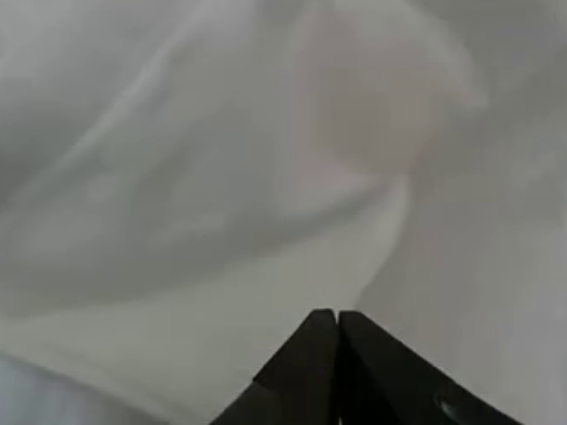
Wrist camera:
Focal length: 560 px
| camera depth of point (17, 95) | 15 centimetres. |
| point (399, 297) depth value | 17 centimetres. |
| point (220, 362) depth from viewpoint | 15 centimetres. |
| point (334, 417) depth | 7 centimetres. |
